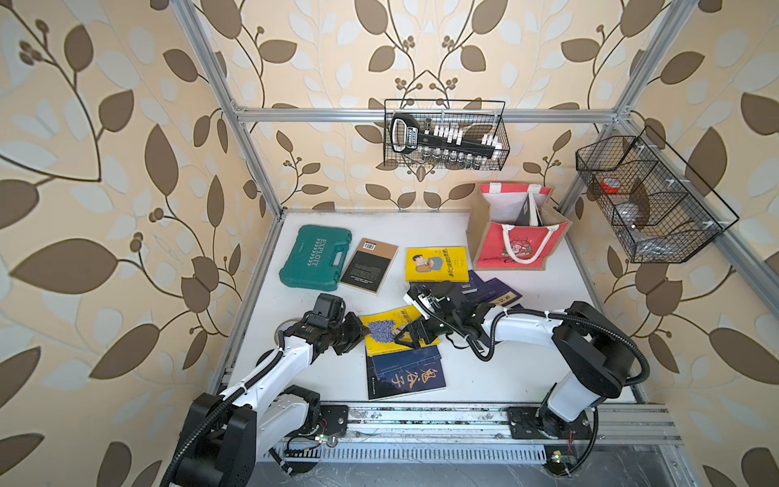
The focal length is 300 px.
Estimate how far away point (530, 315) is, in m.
0.559
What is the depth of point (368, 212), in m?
1.216
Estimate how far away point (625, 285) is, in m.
0.921
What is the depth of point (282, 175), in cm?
112.8
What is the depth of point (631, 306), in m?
0.886
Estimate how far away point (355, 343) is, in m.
0.772
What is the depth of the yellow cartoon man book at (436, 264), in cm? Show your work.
Real span ≈ 21.2 cm
Edges: (405, 264), (467, 264)
Apparent span = 467 - 405 = 62 px
Depth = focal length × real span / apparent span = 300 × 21.2 / 62 = 102.6 cm
